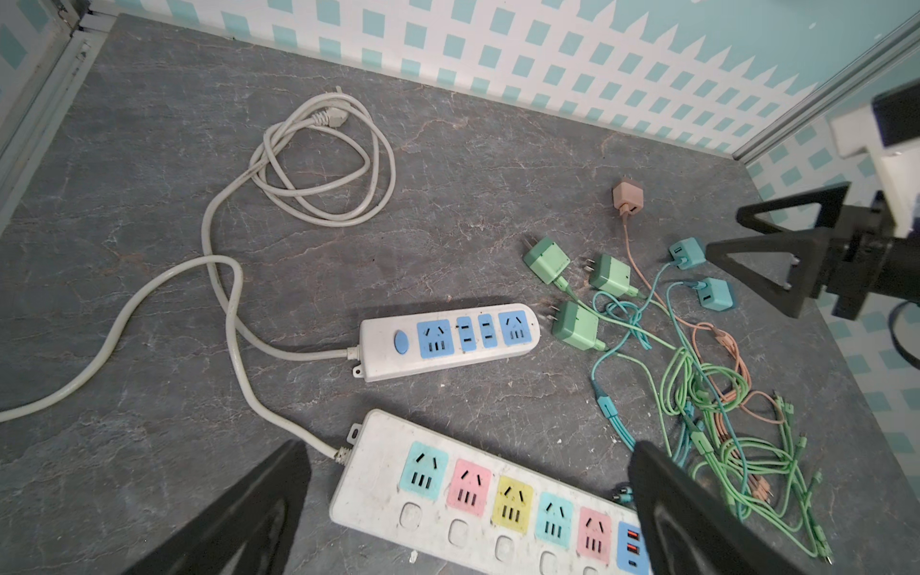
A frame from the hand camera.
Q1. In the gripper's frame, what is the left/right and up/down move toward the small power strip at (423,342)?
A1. left 38 millimetres / down 106 millimetres

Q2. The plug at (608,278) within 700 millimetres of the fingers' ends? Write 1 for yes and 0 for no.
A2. 1

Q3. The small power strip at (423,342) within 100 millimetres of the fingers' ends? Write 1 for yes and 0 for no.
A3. 0

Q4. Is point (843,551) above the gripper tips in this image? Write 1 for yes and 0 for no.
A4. 0

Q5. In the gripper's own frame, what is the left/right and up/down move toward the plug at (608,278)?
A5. right 194 millimetres / down 105 millimetres

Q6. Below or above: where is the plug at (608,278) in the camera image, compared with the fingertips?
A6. above

